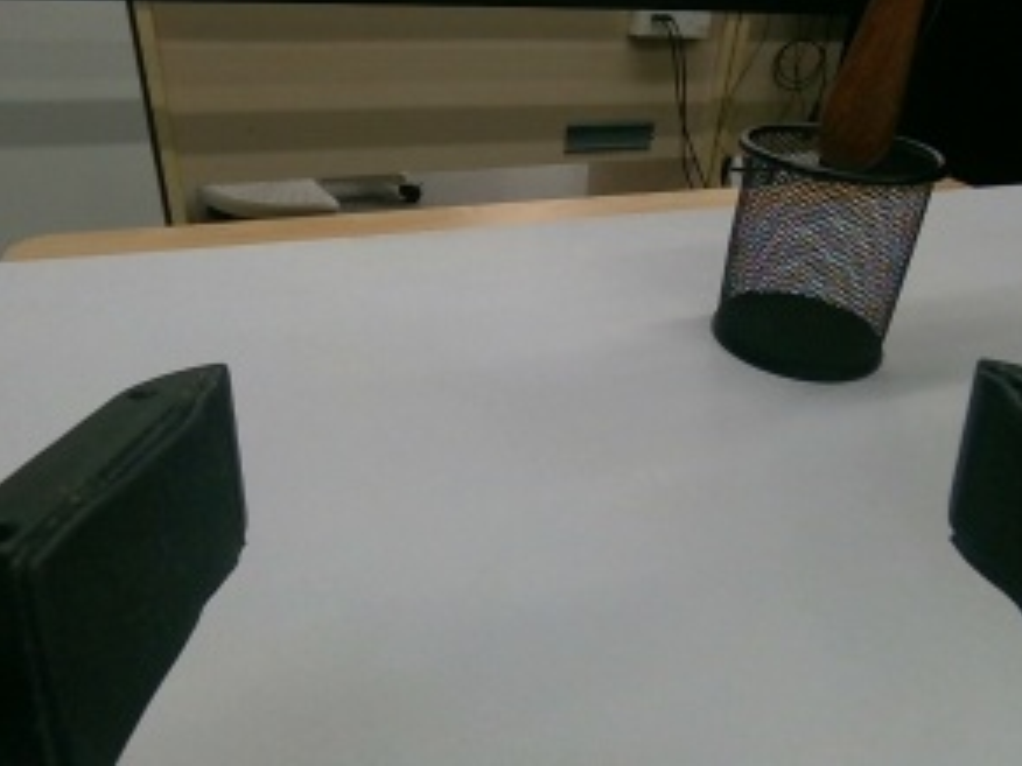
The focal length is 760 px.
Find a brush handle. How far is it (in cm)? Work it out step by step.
Position in the image: (862, 110)
Opposite edges: (855, 37), (913, 54)
Size in the image = sqrt((913 - 855)^2 + (54 - 37)^2) = 60 px
Actual size ≈ 2.4 cm
Depth = focal length * actual size / size in the image = 760 * 2.4 / 60 = 30.4 cm
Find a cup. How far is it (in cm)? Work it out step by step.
Position in the image: (827, 225)
Opposite edges: (729, 238), (906, 267)
Size in the image = sqrt((906 - 729)^2 + (267 - 238)^2) = 179 px
Actual size ≈ 7.6 cm
Depth = focal length * actual size / size in the image = 760 * 7.6 / 179 = 32.3 cm
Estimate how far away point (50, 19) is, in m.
1.173
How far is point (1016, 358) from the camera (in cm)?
37.8
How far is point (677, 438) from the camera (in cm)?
30.2
